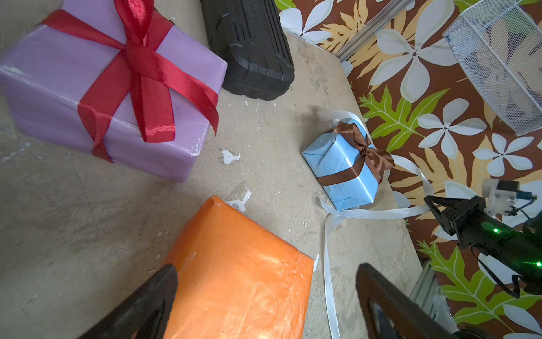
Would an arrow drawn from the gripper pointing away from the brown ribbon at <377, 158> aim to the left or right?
left

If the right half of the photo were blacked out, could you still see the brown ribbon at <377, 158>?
no

